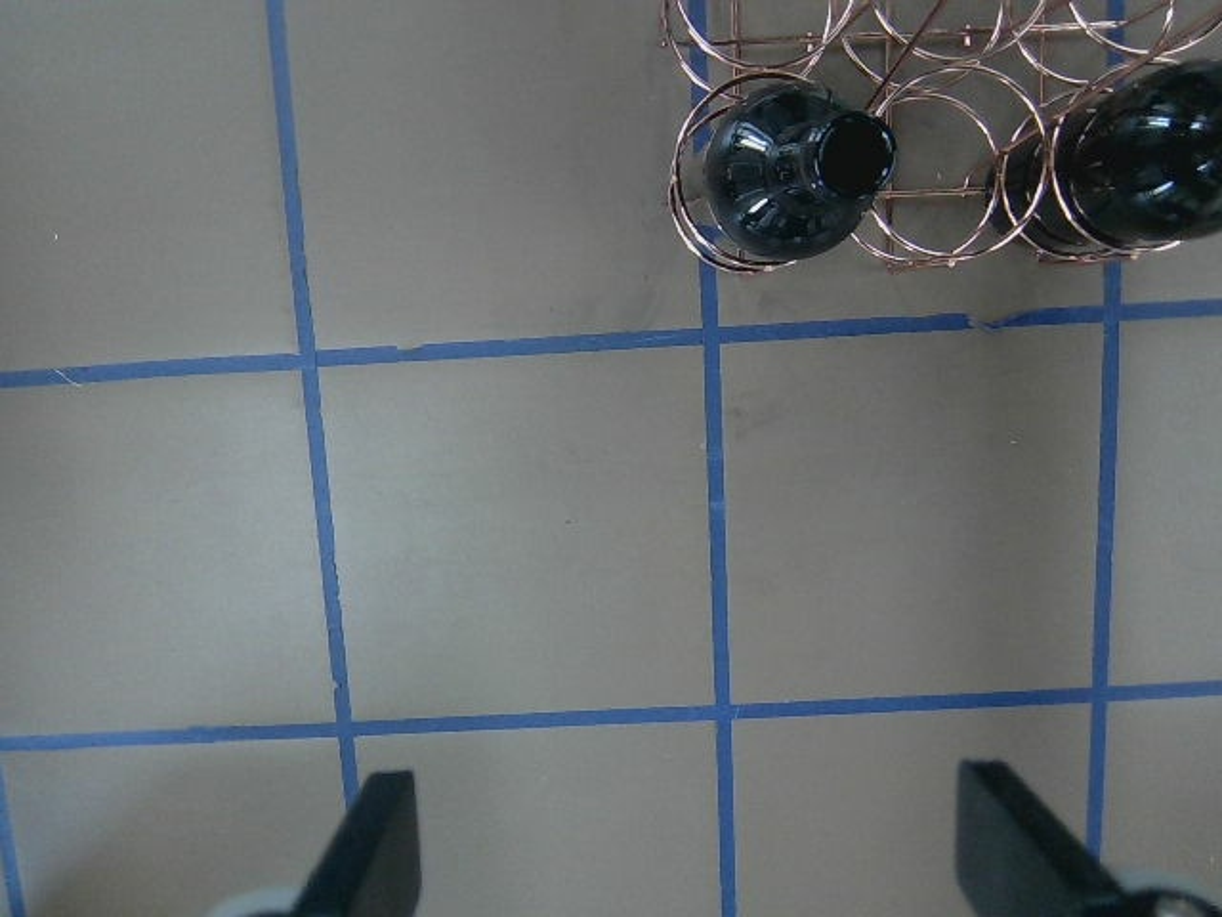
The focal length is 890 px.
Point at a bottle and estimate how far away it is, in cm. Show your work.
Pixel: (774, 201)
Opposite edges: (749, 253), (832, 99)
Span in pixels = √((832 − 749)² + (253 − 99)²) = 175 px
Actual span ≈ 6.8 cm
Depth = focal length × actual span / span in pixels = 890 × 6.8 / 175 = 34.6 cm
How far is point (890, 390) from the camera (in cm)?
53.6
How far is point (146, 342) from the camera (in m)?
0.541
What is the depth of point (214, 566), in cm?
56.1
